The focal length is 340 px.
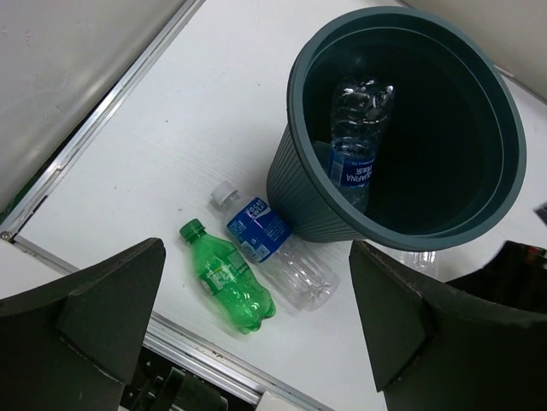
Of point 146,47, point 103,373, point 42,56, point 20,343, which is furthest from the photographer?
point 146,47

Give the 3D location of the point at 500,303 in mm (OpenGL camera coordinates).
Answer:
(257, -104, -365)

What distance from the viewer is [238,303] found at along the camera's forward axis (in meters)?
0.418

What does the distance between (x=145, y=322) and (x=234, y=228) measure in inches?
12.27

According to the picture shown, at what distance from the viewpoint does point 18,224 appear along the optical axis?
42.7 cm

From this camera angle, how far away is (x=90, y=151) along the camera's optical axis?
464mm

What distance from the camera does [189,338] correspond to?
443 millimetres

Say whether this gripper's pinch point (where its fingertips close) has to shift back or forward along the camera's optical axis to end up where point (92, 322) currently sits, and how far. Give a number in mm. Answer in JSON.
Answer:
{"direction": "back", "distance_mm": 57}

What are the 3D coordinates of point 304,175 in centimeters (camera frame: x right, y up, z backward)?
(3.5, 3.1, -31.5)

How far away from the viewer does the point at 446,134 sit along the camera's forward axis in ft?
1.247

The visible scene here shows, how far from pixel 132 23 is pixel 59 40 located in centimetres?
13.6

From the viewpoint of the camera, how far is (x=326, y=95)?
1.290 ft

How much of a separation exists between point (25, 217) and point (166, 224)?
178mm

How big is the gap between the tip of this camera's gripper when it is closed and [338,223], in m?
0.179

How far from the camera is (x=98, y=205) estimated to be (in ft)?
1.482

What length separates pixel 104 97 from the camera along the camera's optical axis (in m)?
0.485

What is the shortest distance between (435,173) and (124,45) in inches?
18.24

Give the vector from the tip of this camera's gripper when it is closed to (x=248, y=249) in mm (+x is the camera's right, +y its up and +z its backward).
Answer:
(-20, -38, -300)

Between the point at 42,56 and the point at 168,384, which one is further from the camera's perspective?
the point at 42,56

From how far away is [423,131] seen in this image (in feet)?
1.334

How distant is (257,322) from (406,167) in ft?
0.918

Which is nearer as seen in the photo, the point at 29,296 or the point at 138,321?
the point at 29,296

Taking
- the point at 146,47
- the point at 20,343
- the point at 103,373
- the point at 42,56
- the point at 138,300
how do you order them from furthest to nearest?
the point at 146,47 > the point at 42,56 > the point at 138,300 > the point at 103,373 > the point at 20,343

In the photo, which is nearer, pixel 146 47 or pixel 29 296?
pixel 29 296

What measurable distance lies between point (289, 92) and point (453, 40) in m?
0.187

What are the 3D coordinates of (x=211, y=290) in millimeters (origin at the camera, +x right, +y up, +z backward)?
(-70, -103, -423)

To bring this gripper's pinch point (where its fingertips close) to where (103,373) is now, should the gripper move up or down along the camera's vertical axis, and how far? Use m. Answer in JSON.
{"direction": "down", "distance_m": 0.032}
